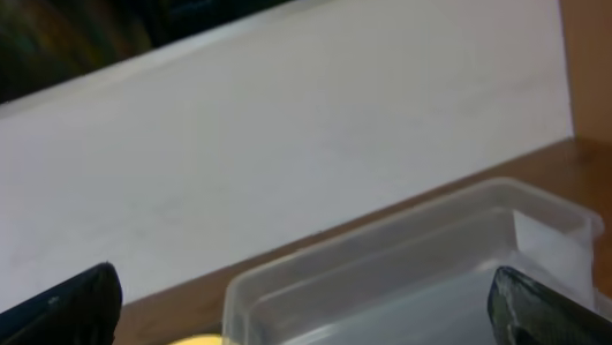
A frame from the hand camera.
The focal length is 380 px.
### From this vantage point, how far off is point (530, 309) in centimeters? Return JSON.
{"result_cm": 7.9}

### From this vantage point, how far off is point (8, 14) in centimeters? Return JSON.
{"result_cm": 58.0}

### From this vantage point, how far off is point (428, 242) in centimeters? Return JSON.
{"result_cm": 41.6}

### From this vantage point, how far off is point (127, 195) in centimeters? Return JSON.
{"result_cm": 60.1}

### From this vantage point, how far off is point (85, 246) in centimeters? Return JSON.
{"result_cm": 61.1}

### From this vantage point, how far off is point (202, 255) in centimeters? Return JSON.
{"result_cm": 64.1}

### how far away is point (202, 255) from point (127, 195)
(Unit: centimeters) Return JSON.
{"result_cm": 15.8}

